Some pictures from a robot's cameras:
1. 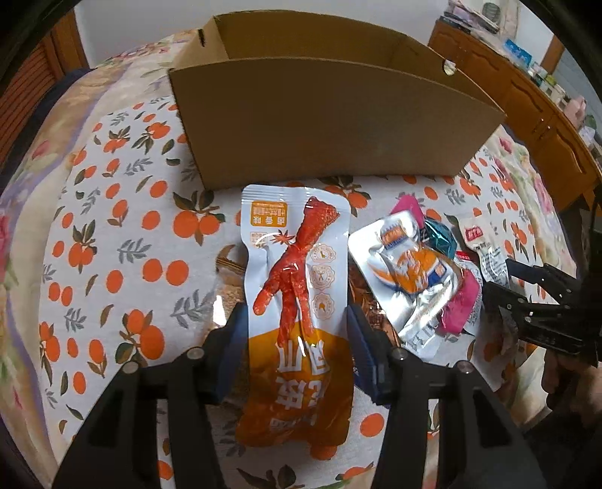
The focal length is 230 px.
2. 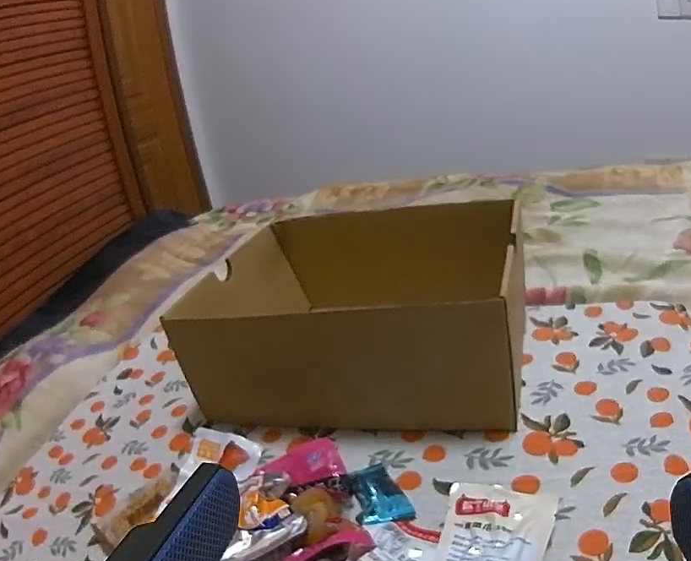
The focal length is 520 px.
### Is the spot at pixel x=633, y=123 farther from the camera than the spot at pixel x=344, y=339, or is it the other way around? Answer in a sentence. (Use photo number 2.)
It's the spot at pixel x=633, y=123.

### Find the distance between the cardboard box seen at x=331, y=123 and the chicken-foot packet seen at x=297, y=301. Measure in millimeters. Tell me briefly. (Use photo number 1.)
Somewhere around 124 millimeters.

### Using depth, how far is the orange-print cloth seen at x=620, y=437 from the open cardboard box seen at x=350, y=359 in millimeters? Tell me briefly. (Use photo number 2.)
About 222 millimeters, straight-line.

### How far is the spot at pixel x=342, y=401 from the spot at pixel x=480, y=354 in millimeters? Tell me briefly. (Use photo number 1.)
roughly 168 millimeters

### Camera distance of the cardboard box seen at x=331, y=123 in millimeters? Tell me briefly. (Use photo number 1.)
Depth: 149 millimeters.

